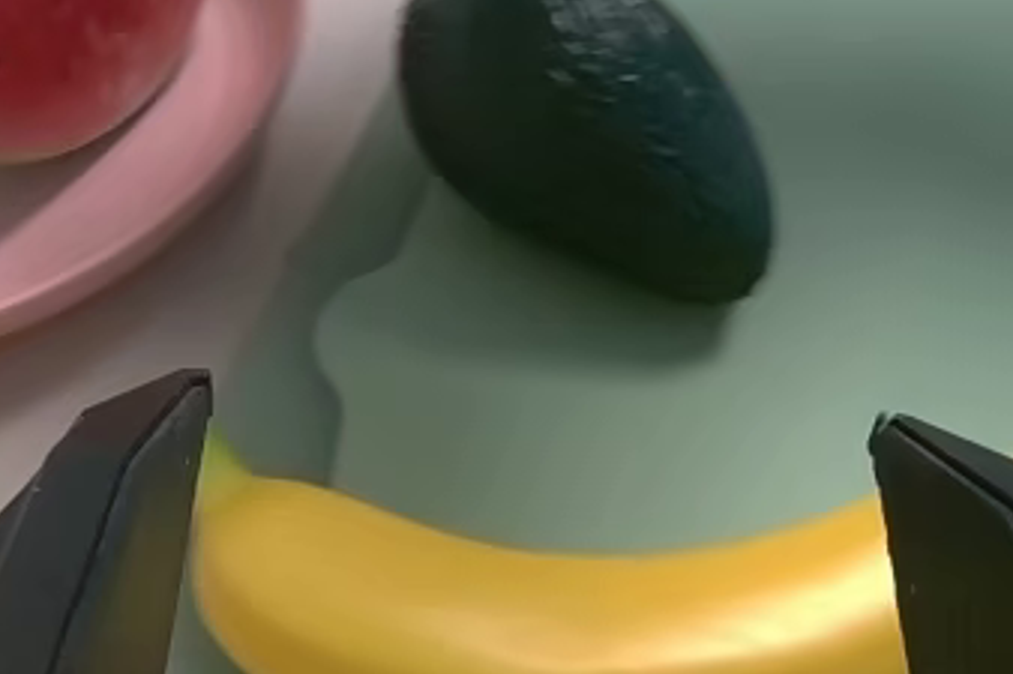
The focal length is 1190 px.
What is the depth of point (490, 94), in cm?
23.2
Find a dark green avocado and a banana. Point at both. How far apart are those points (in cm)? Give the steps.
Dark green avocado: pixel (567, 100), depth ≈ 22.9 cm
Banana: pixel (439, 645), depth ≈ 18.0 cm
Offset in the image plane ≈ 9.7 cm
Depth offset = 22.9 - 18.0 = 4.9 cm
Distance = sqrt(offset in the image plane^2 + depth offset^2) = sqrt(9.7^2 + 4.9^2) = 10.9 cm
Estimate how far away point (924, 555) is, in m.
0.112
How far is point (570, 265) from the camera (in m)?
0.262
